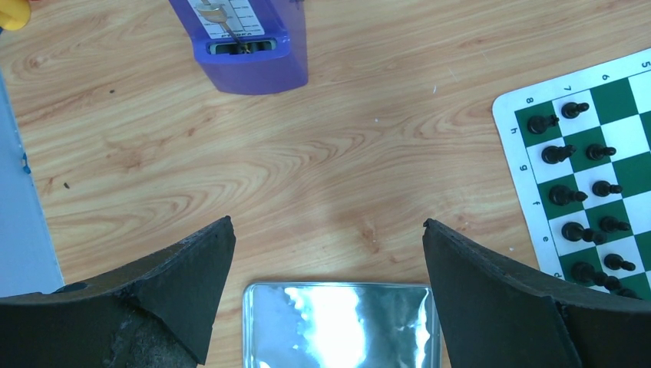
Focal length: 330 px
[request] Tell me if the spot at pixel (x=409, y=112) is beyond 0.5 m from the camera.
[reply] No.
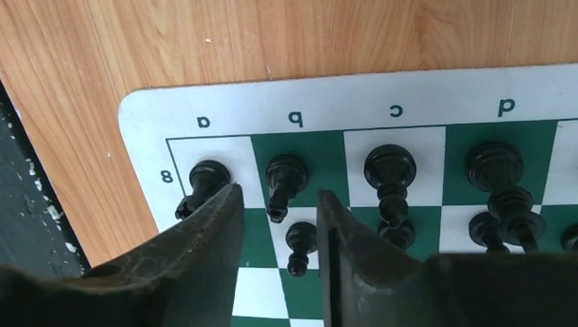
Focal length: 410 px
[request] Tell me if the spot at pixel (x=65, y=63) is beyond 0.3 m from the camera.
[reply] No.
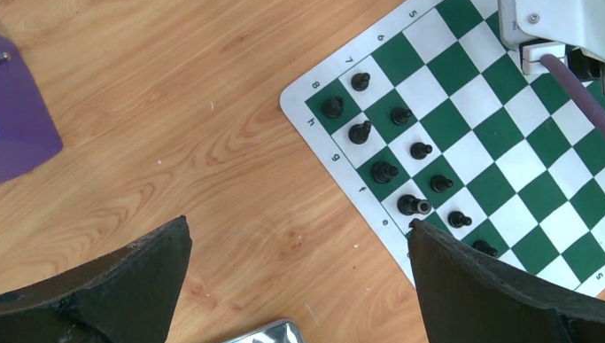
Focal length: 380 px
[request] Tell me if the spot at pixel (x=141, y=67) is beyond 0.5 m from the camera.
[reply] No.
